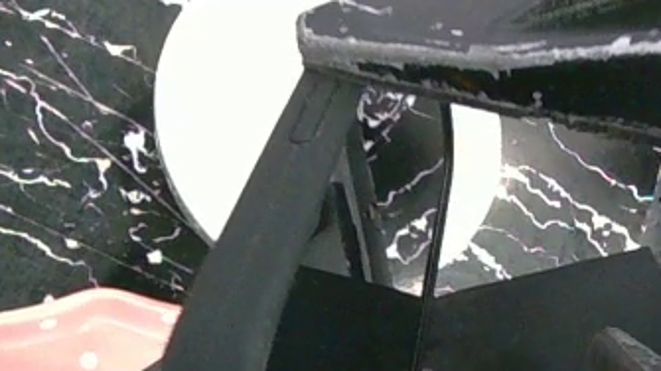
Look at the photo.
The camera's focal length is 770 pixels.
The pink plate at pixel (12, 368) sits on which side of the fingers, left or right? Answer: left
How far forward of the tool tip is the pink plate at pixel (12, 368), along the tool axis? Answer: 0.082 m
